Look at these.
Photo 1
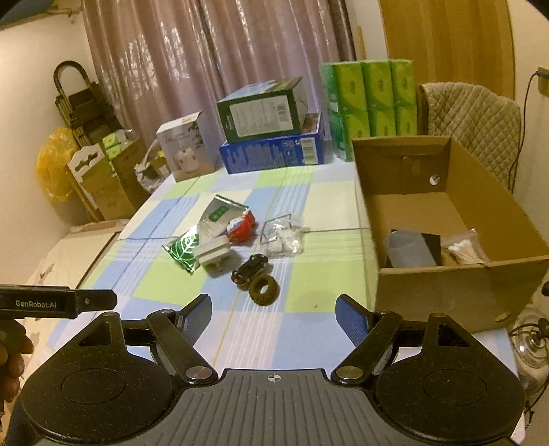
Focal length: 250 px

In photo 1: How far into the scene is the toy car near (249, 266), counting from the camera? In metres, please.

0.405 meters

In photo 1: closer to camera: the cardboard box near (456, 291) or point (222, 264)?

The cardboard box near (456, 291)

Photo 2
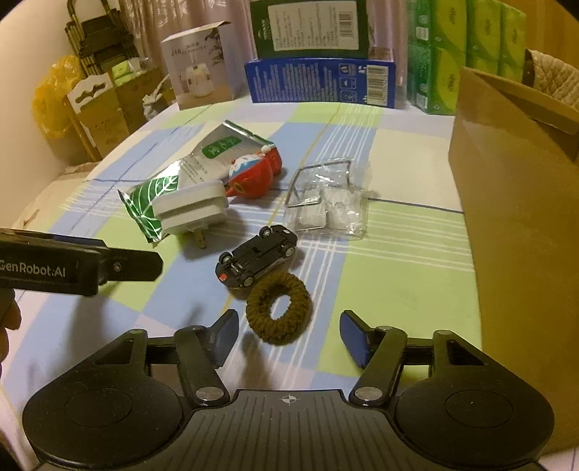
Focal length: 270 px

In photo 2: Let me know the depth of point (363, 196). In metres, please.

0.259 meters

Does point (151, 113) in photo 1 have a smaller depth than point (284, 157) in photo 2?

No

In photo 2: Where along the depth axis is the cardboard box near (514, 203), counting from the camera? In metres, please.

0.121 meters

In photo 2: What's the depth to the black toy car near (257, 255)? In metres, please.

0.201 meters

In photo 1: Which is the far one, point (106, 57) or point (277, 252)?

Point (106, 57)

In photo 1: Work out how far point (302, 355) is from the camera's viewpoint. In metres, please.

0.290 meters

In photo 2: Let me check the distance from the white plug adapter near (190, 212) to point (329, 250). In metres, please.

0.118 meters

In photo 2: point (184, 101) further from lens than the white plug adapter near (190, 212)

Yes

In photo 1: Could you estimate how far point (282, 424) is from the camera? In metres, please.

0.041 meters

